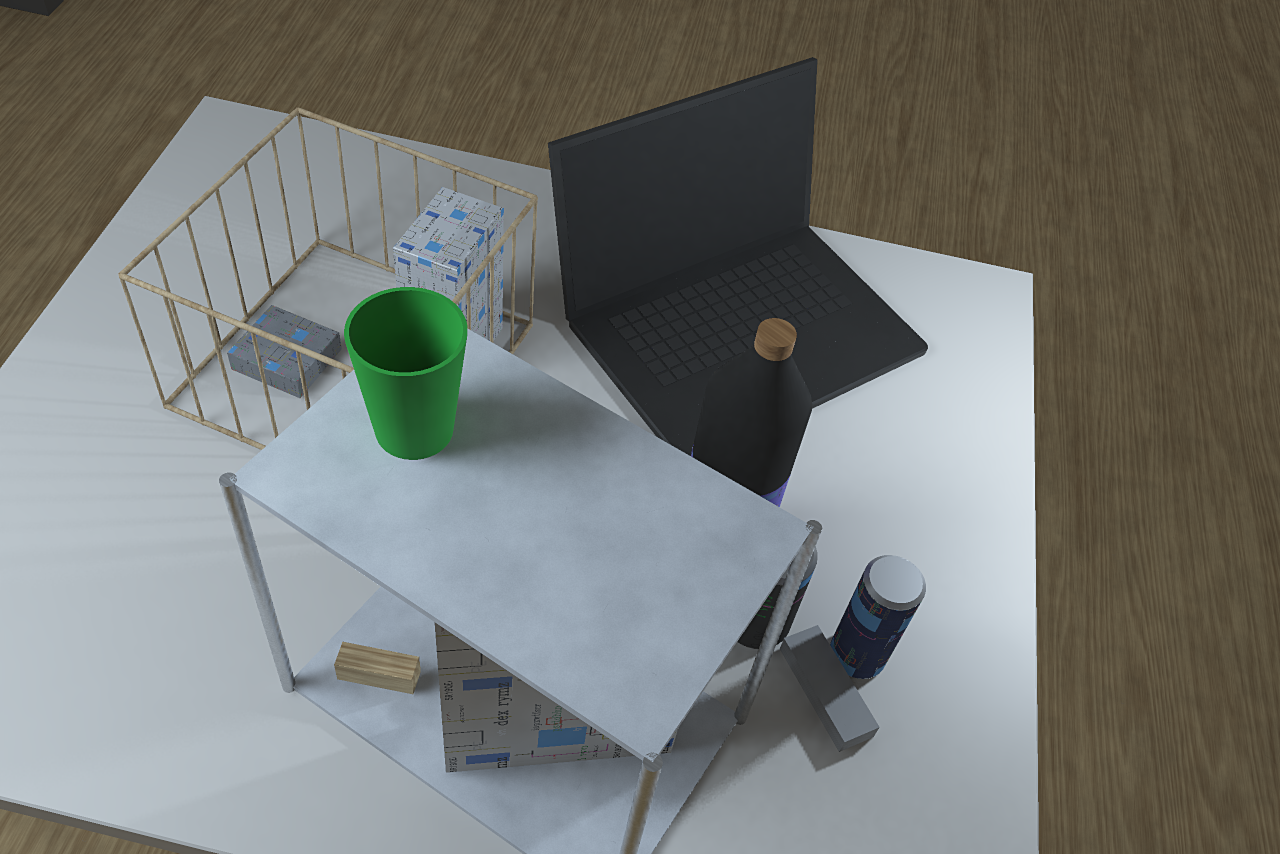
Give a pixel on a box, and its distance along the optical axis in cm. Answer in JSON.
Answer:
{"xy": [283, 357], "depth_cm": 120.0}

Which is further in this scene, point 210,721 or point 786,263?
point 786,263

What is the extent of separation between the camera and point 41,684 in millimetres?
988

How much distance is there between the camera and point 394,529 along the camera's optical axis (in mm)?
761

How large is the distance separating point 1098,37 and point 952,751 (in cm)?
303.2

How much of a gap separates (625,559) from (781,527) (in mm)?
110

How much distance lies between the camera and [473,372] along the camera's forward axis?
2.790ft

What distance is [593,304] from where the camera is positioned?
4.267 ft

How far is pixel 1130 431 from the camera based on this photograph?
8.237ft

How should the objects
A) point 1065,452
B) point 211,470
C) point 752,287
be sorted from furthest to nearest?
point 1065,452 > point 752,287 > point 211,470

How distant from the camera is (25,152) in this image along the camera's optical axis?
2.708 meters

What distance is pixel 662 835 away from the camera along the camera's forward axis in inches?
37.57

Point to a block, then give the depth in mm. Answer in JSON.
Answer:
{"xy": [829, 688], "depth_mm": 1036}

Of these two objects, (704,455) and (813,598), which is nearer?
(704,455)

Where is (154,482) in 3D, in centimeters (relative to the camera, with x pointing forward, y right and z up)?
(112.3, -46.4, -5.3)

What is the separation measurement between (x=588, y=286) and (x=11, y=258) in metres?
1.779

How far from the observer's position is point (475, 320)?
1.196 metres

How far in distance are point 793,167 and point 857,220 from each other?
1539 mm

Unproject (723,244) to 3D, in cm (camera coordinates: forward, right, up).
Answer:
(136.5, 9.7, 21.2)
